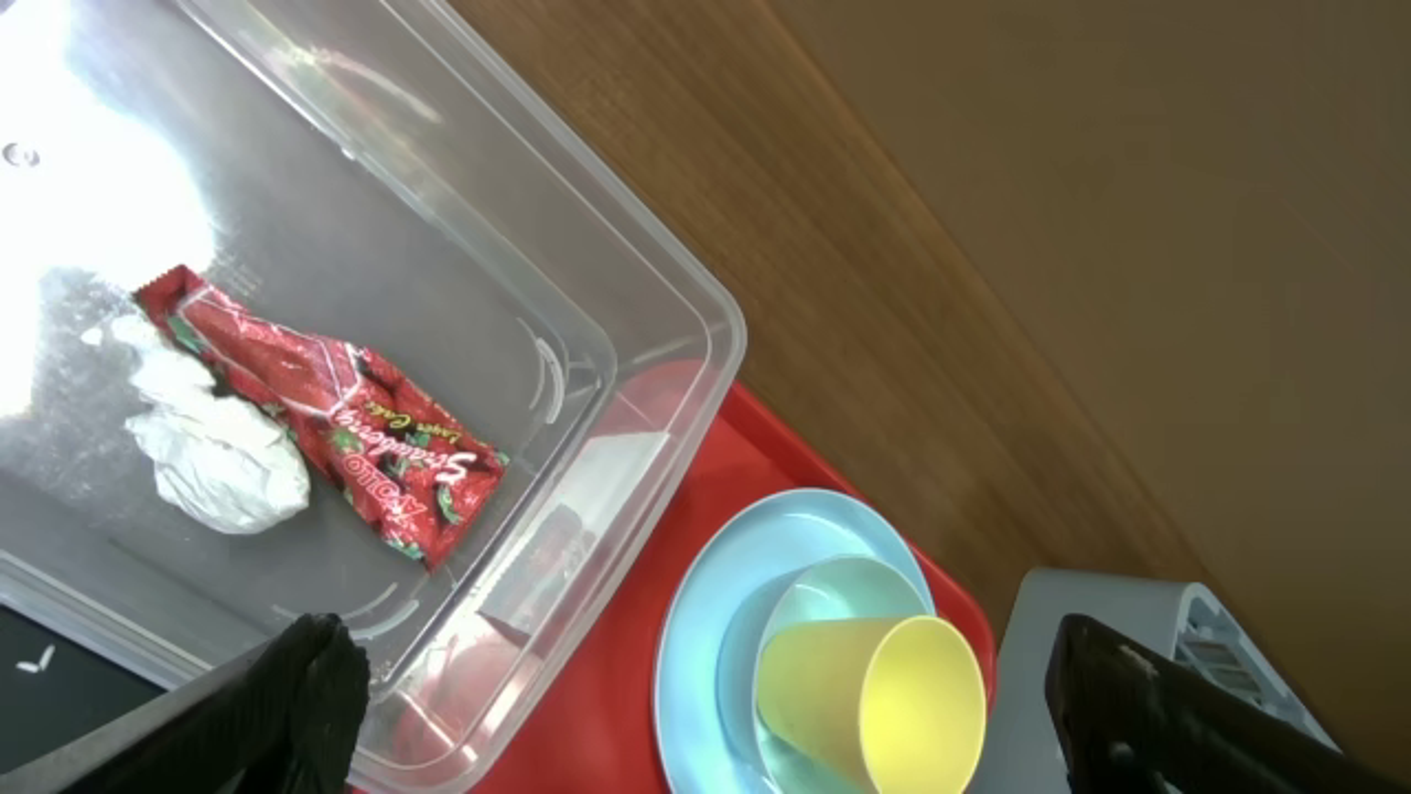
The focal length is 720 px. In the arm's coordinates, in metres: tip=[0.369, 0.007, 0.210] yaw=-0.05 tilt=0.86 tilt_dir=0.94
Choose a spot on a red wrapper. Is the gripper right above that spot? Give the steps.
Red wrapper: pixel (334, 409)
Where the gripper would land: (394, 594)
Gap right in the image ≈ -0.030 m
Gap up in the image ≈ 0.067 m
Image right, in the arm's axes = (cos(yaw), sin(yaw)) = (cos(-0.05), sin(-0.05)) = (0.999, -0.050)
Image up, in the arm's axes = (-sin(yaw), cos(yaw)) = (0.050, 0.999)
Move = gap right · image right + gap up · image up = -0.030 · (0.999, -0.050) + 0.067 · (0.050, 0.999) = (-0.027, 0.068) m
New position = tip + move = (0.369, 0.007) + (-0.027, 0.068) = (0.342, 0.075) m
Length of the move = √((-0.027)² + 0.068²) = 0.073 m
Lined up (within 0.02 m)? 0.073 ≥ 0.02, so no
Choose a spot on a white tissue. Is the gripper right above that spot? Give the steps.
White tissue: pixel (223, 451)
Where the gripper would land: (394, 594)
Gap right in the image ≈ -0.061 m
Gap up in the image ≈ 0.045 m
Image right, in the arm's axes = (cos(yaw), sin(yaw)) = (cos(-0.05), sin(-0.05)) = (0.999, -0.050)
Image up, in the arm's axes = (-sin(yaw), cos(yaw)) = (0.050, 0.999)
Move = gap right · image right + gap up · image up = -0.061 · (0.999, -0.050) + 0.045 · (0.050, 0.999) = (-0.059, 0.048) m
New position = tip + move = (0.369, 0.007) + (-0.059, 0.048) = (0.310, 0.055) m
Length of the move = √((-0.059)² + 0.048²) = 0.076 m
Lined up (within 0.02 m)? 0.076 ≥ 0.02, so no
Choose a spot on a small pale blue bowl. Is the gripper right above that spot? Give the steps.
Small pale blue bowl: pixel (827, 596)
Where the gripper would land: (394, 594)
Gap right in the image ≈ 0.204 m
Gap up in the image ≈ -0.001 m
Image right, in the arm's axes = (cos(yaw), sin(yaw)) = (cos(-0.05), sin(-0.05)) = (0.999, -0.050)
Image up, in the arm's axes = (-sin(yaw), cos(yaw)) = (0.050, 0.999)
Move = gap right · image right + gap up · image up = 0.204 · (0.999, -0.050) + (-0.001) · (0.050, 0.999) = (0.204, -0.011) m
New position = tip + move = (0.369, 0.007) + (0.204, -0.011) = (0.573, -0.004) m
Length of the move = √(0.204² + (-0.011)²) = 0.204 m
Lined up (within 0.02 m)? 0.204 ≥ 0.02, so no
